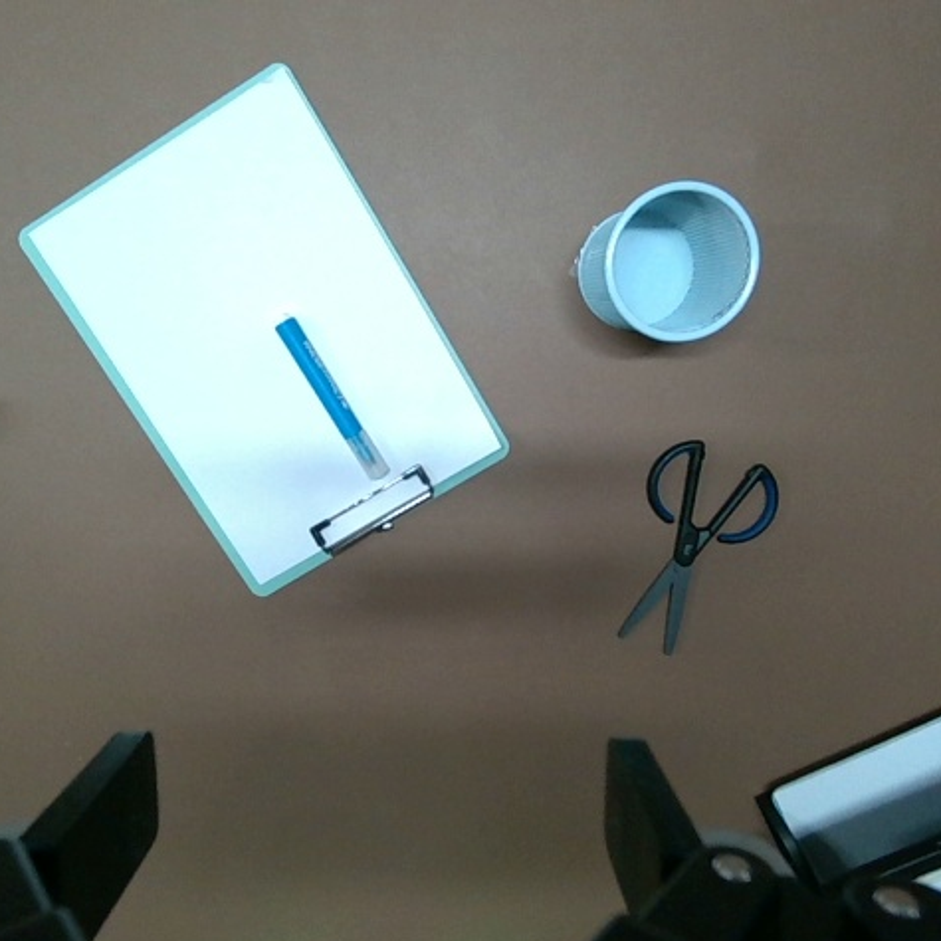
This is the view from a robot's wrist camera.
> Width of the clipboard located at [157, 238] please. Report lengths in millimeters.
222mm wide.
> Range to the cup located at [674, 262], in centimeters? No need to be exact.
About 53cm from the camera.
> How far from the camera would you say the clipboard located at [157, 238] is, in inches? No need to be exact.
About 21in.
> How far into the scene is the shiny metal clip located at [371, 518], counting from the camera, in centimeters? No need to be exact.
56cm or so.
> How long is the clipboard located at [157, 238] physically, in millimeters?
I'd guess 313mm.
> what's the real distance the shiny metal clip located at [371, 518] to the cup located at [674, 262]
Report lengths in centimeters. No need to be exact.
Approximately 28cm.
